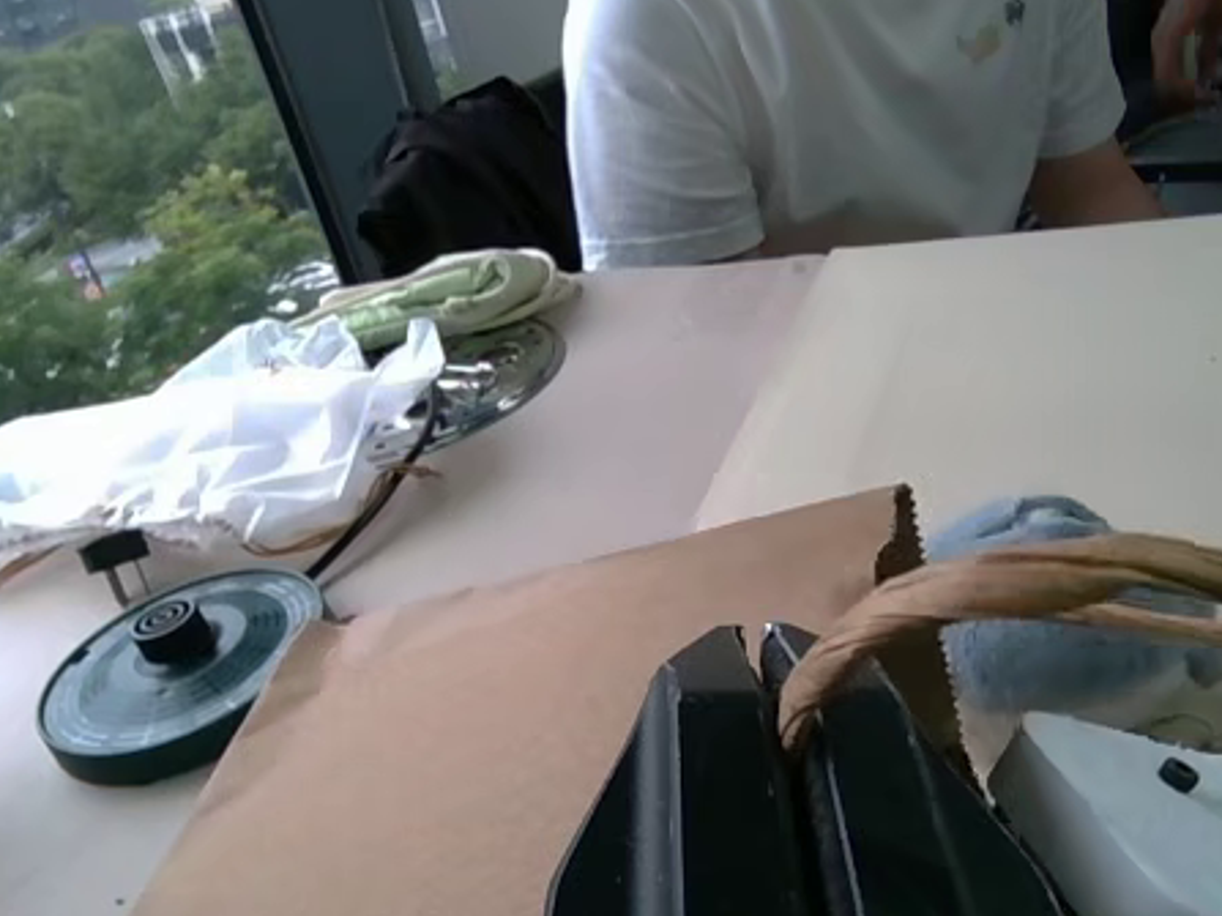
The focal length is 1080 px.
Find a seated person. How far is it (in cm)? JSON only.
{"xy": [848, 88], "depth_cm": 76.2}
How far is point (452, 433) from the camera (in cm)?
56.7
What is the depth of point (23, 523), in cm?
51.7
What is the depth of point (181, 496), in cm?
49.3
